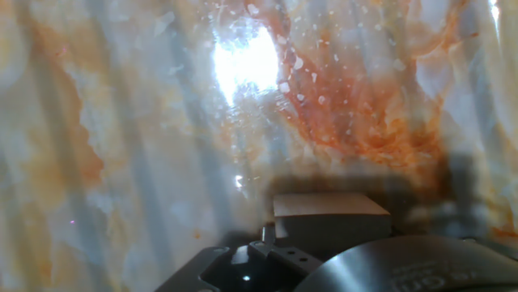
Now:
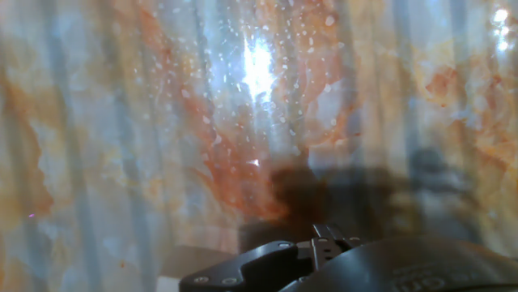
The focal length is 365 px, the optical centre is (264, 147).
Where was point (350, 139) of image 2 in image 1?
[467, 42]
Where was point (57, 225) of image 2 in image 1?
[111, 194]
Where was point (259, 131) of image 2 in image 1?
[349, 46]
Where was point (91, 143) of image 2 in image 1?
[142, 86]
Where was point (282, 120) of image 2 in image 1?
[378, 28]
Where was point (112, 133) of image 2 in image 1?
[168, 70]
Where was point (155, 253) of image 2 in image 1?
[236, 215]
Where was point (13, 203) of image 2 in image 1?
[53, 172]
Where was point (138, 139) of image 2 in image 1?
[201, 74]
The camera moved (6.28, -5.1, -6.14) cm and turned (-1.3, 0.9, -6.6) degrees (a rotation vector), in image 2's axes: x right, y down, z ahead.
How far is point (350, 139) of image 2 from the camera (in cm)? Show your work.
Match in image 1: (467, 42)
Lens distortion: small
Without the rotation = (467, 42) rotated by (1.3, -0.9, 6.6) degrees = (472, 58)
Shift in x = 472 - 350 = 122 px
Pixels from centre = 472 - 264 = 208 px
Depth = (focal length · move right - pixels from centre · move ahead) / shift = (365 · 6.28 - 208 · (-6.14)) / 122 = (2292.2 - (-1277.12)) / 122 = 3569.32 / 122 = 29.3 cm
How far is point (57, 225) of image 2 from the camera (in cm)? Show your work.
Match in image 1: (111, 194)
Lens distortion: small
Without the rotation = (111, 194) rotated by (1.3, -0.9, 6.6) degrees = (101, 168)
Shift in y = 168 - 225 = -57 px
Pixels from centre = 168 - 147 = 21 px
Depth = (focal length · move down - pixels from centre · move ahead) / shift = (365 · (-5.1) - 21 · (-6.14)) / (-57) = (-1861.5 - (-128.94)) / (-57) = -1732.56 / (-57) = 30.4 cm
